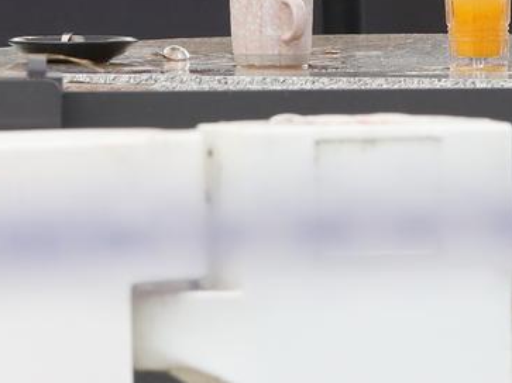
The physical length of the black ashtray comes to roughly 14 centimetres.
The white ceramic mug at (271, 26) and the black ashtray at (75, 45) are 22 centimetres apart.
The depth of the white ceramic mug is 295 centimetres.
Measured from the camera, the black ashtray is 297 centimetres away.
